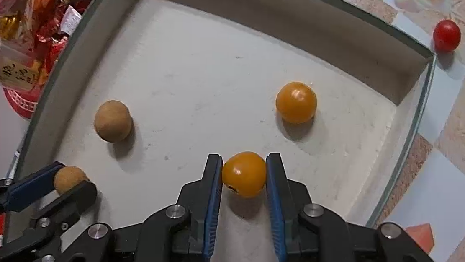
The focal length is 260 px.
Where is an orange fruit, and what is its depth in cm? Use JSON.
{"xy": [244, 173], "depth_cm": 11.3}
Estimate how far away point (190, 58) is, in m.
0.160
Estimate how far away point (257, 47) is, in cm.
15.4
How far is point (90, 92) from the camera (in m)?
0.171
